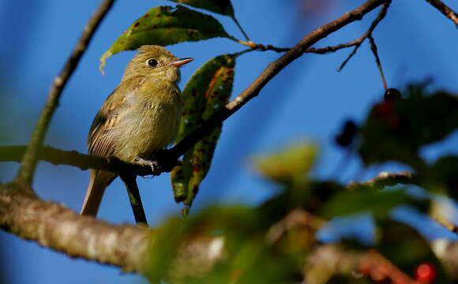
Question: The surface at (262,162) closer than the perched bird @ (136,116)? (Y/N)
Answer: Y

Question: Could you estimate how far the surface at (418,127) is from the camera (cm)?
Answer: ~29.5cm

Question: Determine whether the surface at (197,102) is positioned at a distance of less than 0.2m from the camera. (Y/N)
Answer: N

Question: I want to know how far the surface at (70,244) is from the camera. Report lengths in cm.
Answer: ~34.3cm

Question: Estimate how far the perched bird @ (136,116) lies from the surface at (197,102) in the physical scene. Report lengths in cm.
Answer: ~15.4cm

